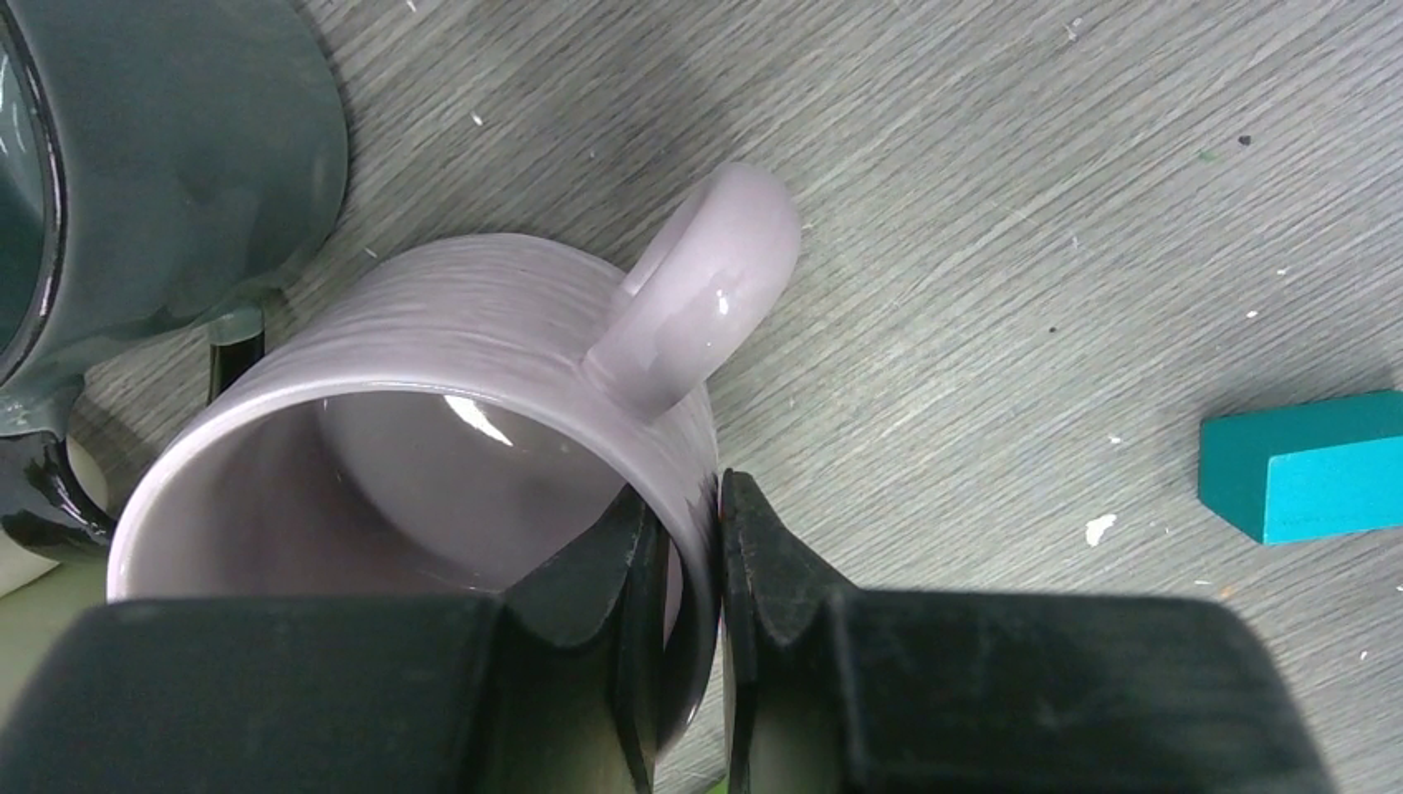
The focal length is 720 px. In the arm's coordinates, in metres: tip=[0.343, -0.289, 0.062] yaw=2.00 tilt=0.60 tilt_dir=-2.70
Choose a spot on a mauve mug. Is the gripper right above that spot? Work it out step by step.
Mauve mug: pixel (416, 450)
Where the gripper would land: (689, 487)
Error right in the image: about -0.074 m
Error up in the image: about -0.006 m (measured in the arm's xy plane; from this camera angle, the point appears above the landing spot)
Image right, in the arm's axes = (cos(yaw), sin(yaw)) = (cos(2.00), sin(2.00)) = (-0.416, 0.909)
Image up, in the arm's axes = (-sin(yaw), cos(yaw)) = (-0.909, -0.416)
Move = error right * image right + error up * image up = -0.074 * (-0.416, 0.909) + (-0.006) * (-0.909, -0.416) = (0.036, -0.065) m
Goal = tip + move = (0.343, -0.289) + (0.036, -0.065) = (0.379, -0.354) m
Distance to move = sqrt(0.036^2 + (-0.065)^2) = 0.074 m
Lined up (within 0.02 m)? 0.074 >= 0.02, so no
